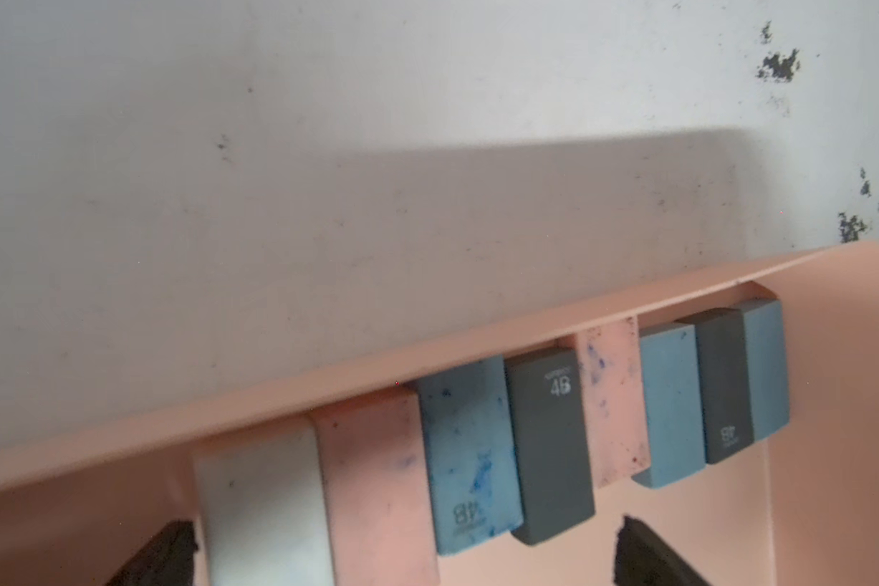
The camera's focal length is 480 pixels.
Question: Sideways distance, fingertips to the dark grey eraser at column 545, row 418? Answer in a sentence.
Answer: The lateral shift required before the jaws line up with the dark grey eraser at column 545, row 418 is 38 mm right.

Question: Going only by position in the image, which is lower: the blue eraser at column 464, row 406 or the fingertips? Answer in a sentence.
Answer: In the image, the fingertips appear lower than the blue eraser at column 464, row 406.

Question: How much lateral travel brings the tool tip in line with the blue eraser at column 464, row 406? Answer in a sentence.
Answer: The left/right gap between the gripper fingers and the blue eraser at column 464, row 406 measures 15 mm right.

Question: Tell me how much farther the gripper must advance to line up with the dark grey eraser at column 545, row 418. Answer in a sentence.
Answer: Only counting the approach direction, the dark grey eraser at column 545, row 418 is forward of the fingertip plane by 36 mm.

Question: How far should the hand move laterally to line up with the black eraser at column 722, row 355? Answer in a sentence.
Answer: The sideways correction needed to align the end effector with the black eraser at column 722, row 355 is 106 mm right.

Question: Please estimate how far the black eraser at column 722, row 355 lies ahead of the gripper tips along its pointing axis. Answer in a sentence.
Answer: Along the gripper's pointing direction, the black eraser at column 722, row 355 lies ahead of the fingertips by 69 mm.

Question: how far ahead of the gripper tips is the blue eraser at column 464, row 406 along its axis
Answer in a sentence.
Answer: The fingertips would draw level with the blue eraser at column 464, row 406 after a forward move of 30 mm.

